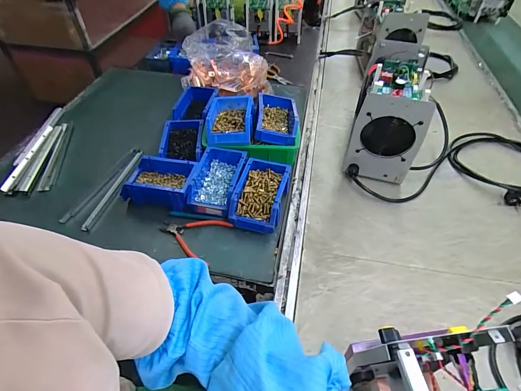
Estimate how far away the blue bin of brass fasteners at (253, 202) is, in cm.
69.7
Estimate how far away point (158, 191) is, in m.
0.67
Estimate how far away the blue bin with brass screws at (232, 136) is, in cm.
79.4
